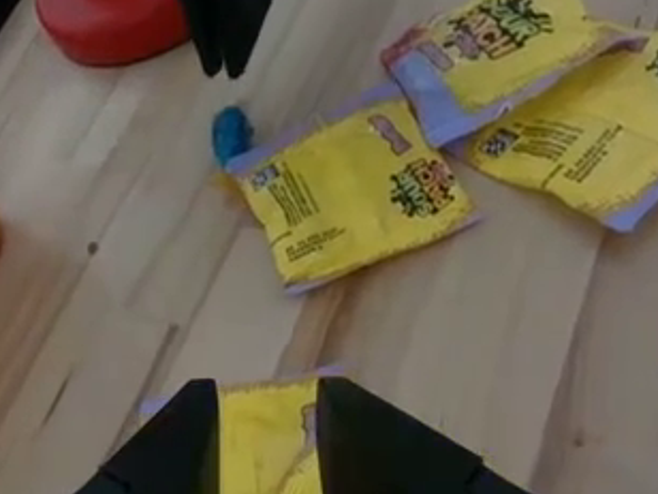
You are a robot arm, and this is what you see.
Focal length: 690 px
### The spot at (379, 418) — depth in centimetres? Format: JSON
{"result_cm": 9}

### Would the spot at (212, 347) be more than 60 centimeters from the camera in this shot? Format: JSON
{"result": false}

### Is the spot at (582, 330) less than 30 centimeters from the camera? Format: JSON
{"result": true}

